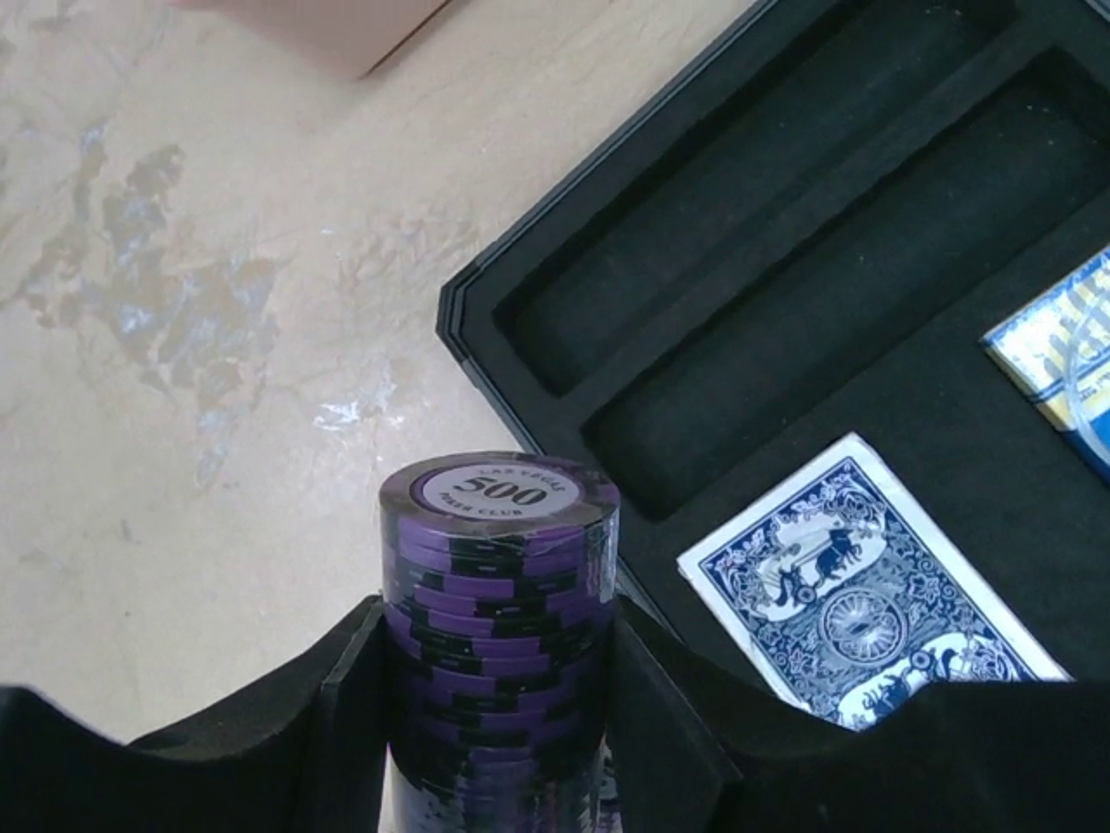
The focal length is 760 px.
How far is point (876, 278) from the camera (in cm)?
23.7
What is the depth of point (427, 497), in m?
0.12
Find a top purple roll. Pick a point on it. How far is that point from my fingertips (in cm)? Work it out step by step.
Where the fingertips would meet: pixel (499, 612), depth ≈ 14.6 cm
Top purple roll: pixel (515, 504), depth ≈ 11.8 cm
Forward = object depth - fingertip depth = 11.8 - 14.6 = -2.8 cm
Right of the fingertips ≈ 0.3 cm
Down from the fingertips ≈ -2.4 cm
Distance = sqrt(forward^2 + right^2 + down^2) = sqrt((-2.8)^2 + 0.3^2 + (-2.4)^2) = 3.7 cm
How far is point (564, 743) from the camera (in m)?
0.12
